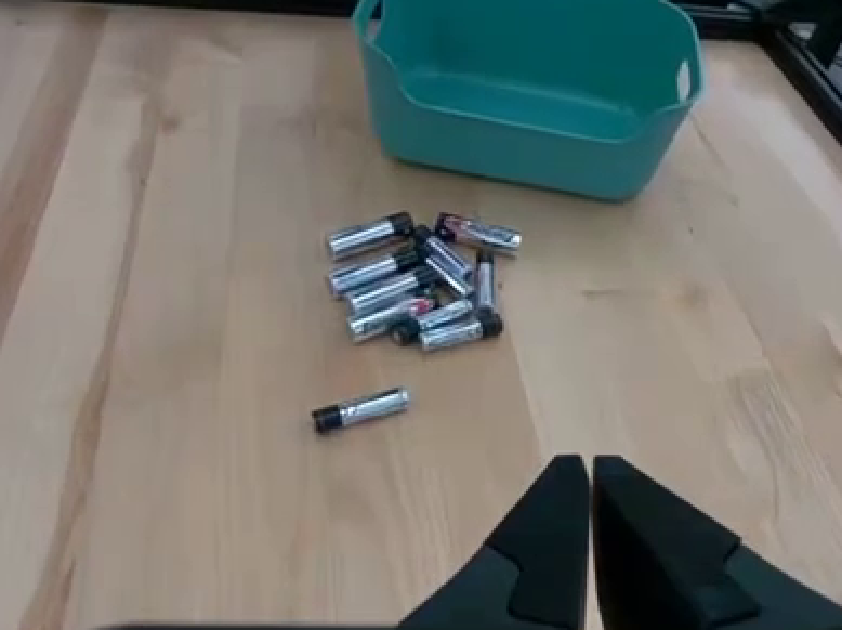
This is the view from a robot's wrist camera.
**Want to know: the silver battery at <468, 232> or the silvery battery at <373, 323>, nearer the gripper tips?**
silvery battery

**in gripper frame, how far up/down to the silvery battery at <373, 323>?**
4.8 cm down

